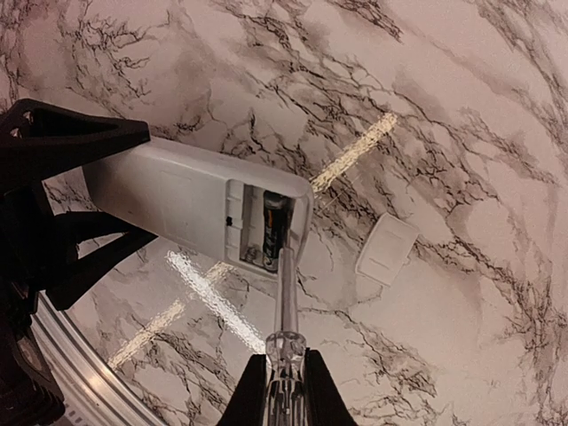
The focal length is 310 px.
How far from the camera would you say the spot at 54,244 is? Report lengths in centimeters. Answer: 14.7
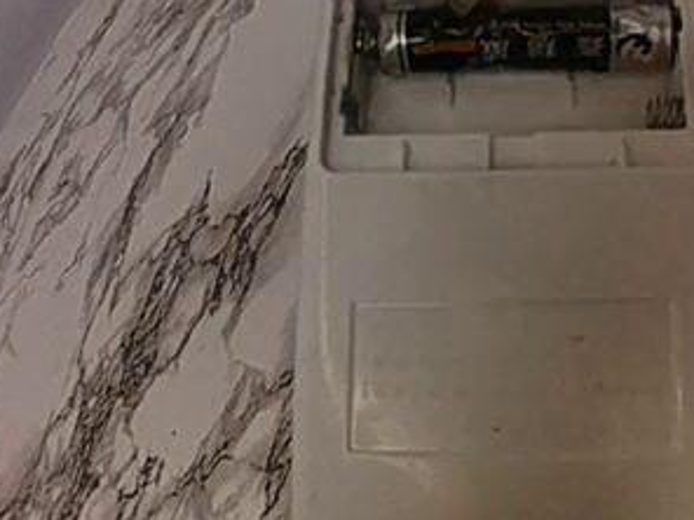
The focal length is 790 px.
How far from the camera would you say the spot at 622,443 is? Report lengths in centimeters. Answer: 8.4
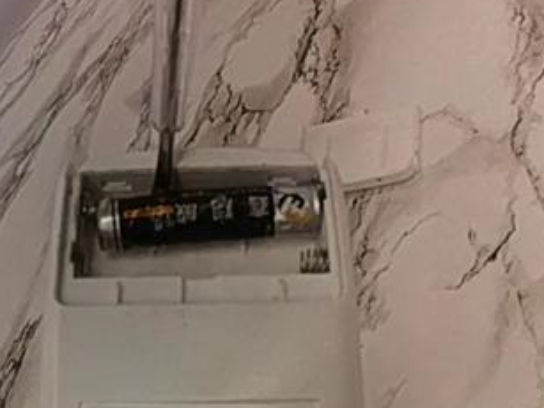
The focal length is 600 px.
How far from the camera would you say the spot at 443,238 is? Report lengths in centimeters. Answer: 17.9
